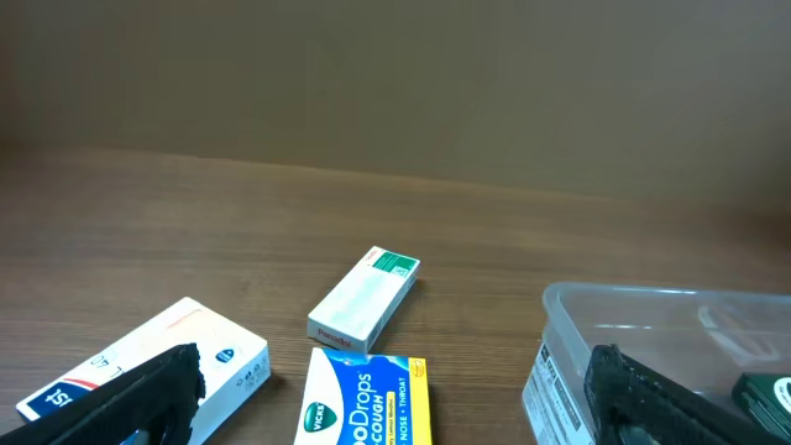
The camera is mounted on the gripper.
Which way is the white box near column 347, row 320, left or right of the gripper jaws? left
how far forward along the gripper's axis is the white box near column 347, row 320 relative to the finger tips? about 17.1 centimeters
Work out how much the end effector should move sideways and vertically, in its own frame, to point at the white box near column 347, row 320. 3.7 centimeters left, then 12.8 centimeters down
